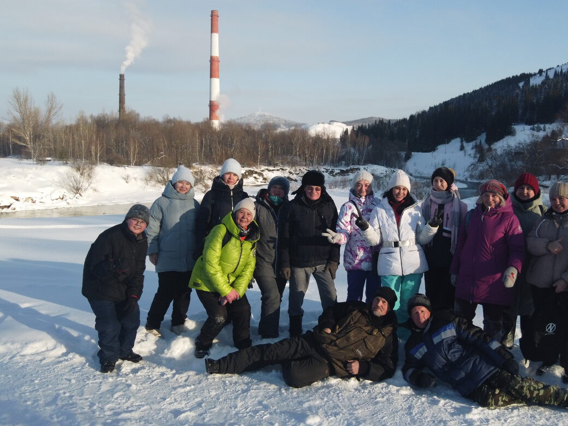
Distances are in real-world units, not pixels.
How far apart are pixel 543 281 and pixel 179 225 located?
12.0ft

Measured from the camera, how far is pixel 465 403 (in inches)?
163

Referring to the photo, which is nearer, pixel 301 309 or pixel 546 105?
pixel 301 309

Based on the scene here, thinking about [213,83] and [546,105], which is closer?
[213,83]

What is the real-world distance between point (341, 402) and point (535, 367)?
78.0 inches

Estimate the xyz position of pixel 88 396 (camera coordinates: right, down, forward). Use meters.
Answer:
(-1.55, 1.47, 4.30)

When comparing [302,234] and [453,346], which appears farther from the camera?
[302,234]

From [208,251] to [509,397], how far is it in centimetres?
293

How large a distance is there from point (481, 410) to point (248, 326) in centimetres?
227

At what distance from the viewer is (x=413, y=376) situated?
4.35 m

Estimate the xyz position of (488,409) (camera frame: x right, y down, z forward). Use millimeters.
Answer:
(1622, 1553, 3972)

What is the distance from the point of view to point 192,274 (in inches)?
205

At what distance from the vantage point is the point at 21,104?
48.5 m

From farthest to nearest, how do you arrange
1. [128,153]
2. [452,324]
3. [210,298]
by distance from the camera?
1. [128,153]
2. [210,298]
3. [452,324]

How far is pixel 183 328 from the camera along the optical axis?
5746 mm

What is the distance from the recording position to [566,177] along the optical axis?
82.7 ft

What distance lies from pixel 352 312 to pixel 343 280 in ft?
13.6

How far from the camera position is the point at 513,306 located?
4853 mm

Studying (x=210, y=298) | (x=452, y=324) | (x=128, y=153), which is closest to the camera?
(x=452, y=324)

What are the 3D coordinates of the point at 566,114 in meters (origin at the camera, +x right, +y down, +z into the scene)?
(15.74, -5.49, 27.13)

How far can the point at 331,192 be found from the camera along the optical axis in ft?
102

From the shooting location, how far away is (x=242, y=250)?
5.09 meters

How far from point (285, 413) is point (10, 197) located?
3436cm
